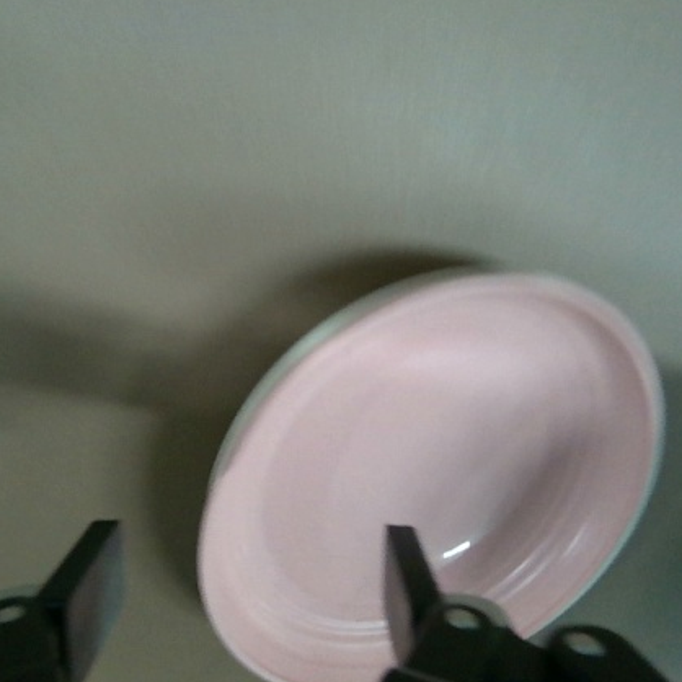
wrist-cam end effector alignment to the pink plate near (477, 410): right 0.086 m and up 0.023 m
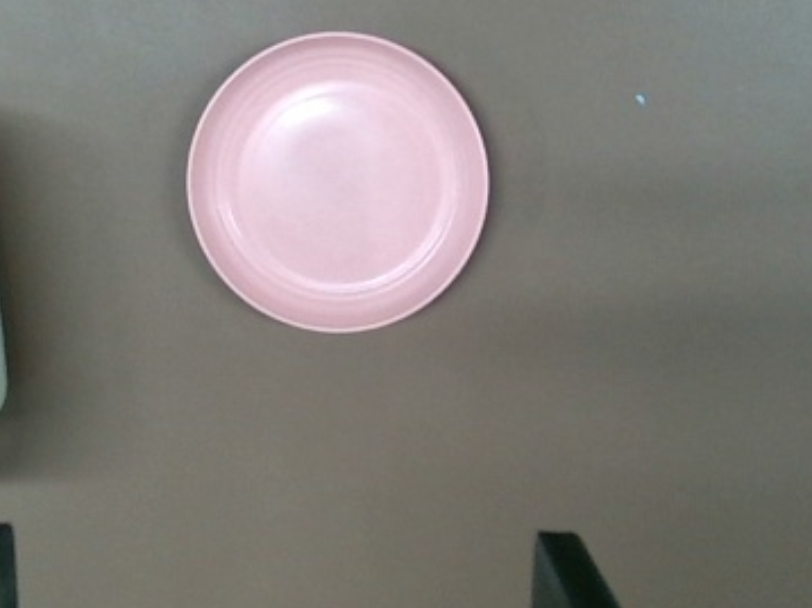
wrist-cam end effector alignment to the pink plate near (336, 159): right 0.013 m and up 0.083 m
